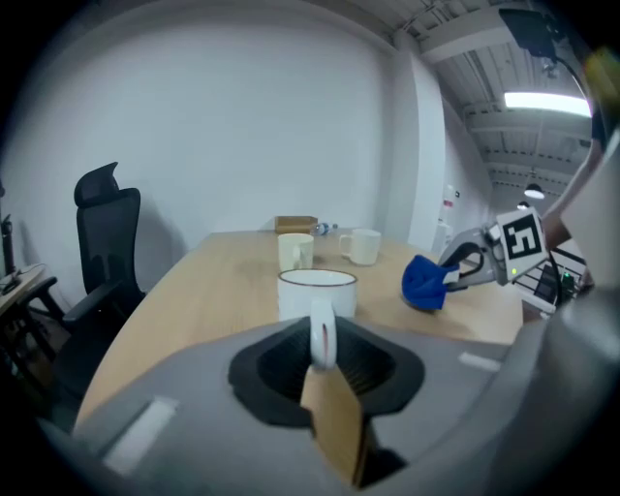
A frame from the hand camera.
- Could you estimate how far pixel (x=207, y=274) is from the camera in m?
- About 0.314 m from the camera.
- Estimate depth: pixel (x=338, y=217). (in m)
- It's roughly 0.969 m from the lens.
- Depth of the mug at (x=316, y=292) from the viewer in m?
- Approximately 0.105 m.
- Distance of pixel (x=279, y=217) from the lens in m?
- Close to 0.782 m.
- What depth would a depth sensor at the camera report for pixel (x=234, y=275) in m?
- Maybe 0.324 m.
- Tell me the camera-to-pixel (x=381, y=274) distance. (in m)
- I'd estimate 0.368 m.
